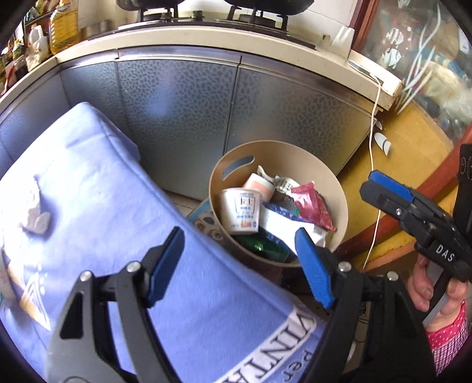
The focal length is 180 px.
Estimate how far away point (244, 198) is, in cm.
24.8
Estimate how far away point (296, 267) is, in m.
0.186
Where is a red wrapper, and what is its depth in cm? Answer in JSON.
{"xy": [309, 201], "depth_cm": 24.3}
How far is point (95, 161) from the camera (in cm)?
16.7
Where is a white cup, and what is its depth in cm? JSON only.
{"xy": [239, 205], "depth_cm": 24.5}
